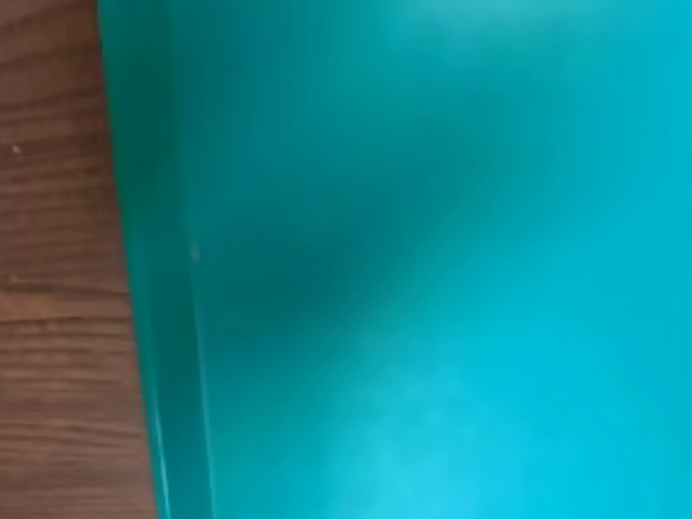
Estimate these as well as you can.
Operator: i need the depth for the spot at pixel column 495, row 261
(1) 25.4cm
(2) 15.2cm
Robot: 1
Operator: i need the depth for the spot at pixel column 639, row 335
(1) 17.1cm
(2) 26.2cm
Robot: 2
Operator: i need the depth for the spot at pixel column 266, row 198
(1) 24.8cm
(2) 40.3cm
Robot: 1
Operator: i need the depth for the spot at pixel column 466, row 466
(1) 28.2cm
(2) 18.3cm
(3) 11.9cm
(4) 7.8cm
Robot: 1
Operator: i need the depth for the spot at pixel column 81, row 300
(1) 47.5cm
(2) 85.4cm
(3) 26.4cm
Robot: 3
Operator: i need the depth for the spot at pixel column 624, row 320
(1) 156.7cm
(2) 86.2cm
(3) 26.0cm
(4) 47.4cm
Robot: 3
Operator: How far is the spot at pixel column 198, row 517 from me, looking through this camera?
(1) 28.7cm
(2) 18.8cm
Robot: 1
